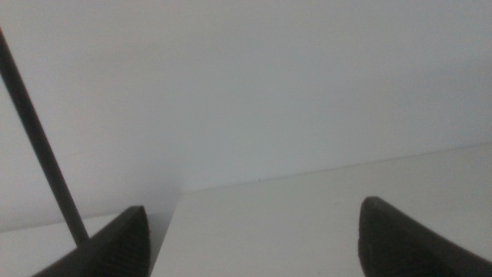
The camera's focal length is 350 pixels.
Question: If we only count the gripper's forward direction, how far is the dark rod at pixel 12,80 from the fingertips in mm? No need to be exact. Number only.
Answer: 294

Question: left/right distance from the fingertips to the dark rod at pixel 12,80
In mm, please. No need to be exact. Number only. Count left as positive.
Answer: 266

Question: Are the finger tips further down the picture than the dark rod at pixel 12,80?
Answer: yes

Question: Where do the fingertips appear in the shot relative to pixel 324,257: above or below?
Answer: above

